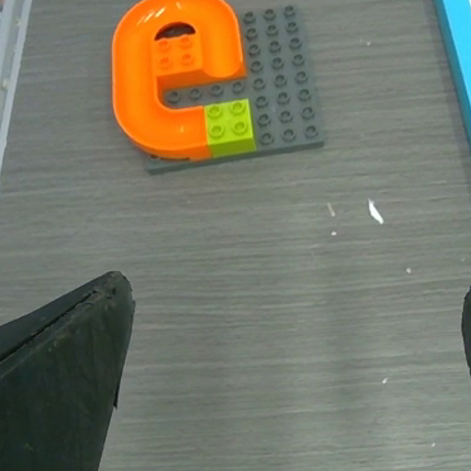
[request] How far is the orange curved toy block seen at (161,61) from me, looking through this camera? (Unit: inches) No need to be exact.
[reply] 16 inches
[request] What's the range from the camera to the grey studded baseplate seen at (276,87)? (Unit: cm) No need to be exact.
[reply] 41 centimetres
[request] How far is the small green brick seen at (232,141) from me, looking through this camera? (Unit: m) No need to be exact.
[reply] 0.37 metres
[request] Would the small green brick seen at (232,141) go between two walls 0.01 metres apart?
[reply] Nope
